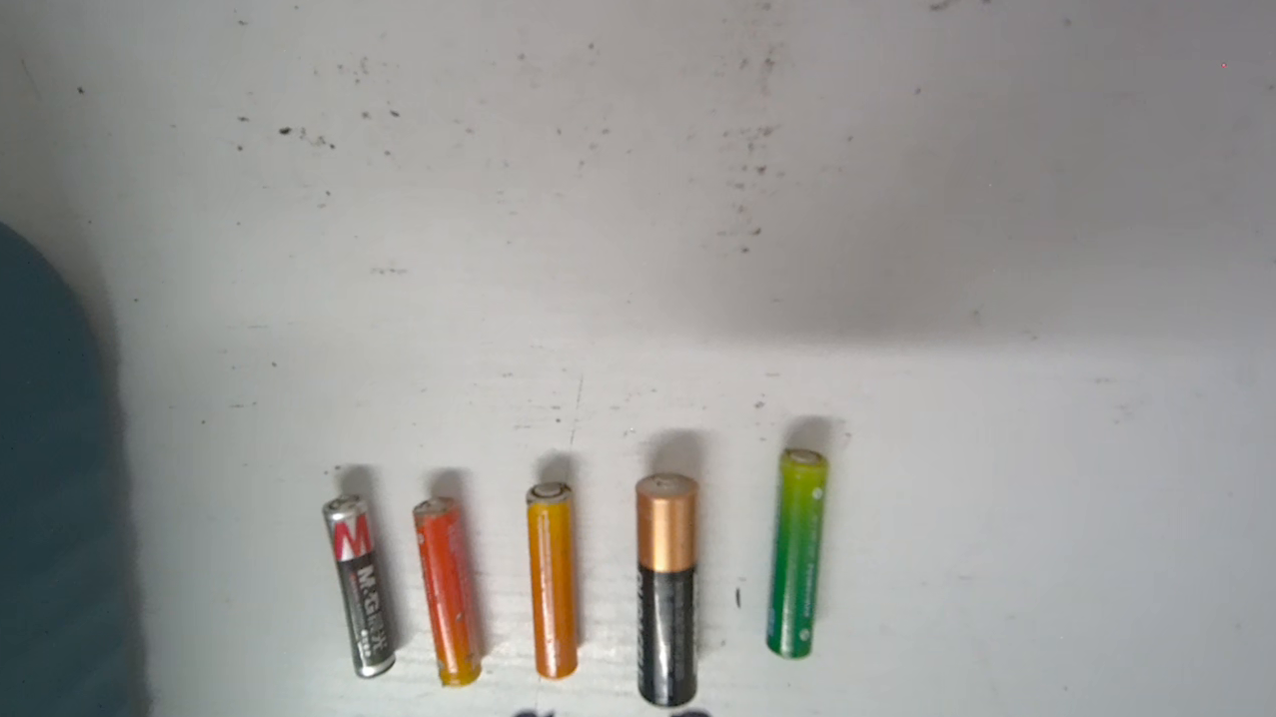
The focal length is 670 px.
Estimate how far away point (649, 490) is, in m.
0.14
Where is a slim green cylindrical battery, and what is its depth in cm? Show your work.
Pixel: (802, 464)
Endpoints: (789, 657), (805, 450)
Span in the image = √((805 − 789)² + (657 − 450)²) = 208 px
Physical span ≈ 4.5 cm
Depth = focal length × physical span ÷ span in the image = 670 × 4.5 ÷ 208 = 14.5 cm
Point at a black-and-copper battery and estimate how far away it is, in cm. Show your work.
Pixel: (668, 493)
Endpoints: (666, 473), (666, 706)
Span in the image = 706 − 473 = 233 px
Physical span ≈ 5.0 cm
Depth = focal length × physical span ÷ span in the image = 670 × 5.0 ÷ 233 = 14.4 cm
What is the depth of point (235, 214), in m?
0.16
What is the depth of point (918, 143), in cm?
13.4
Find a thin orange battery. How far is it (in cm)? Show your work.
Pixel: (436, 514)
Endpoints: (433, 498), (463, 684)
Span in the image = √((463 − 433)² + (684 − 498)²) = 188 px
Physical span ≈ 4.4 cm
Depth = focal length × physical span ÷ span in the image = 670 × 4.4 ÷ 188 = 15.7 cm
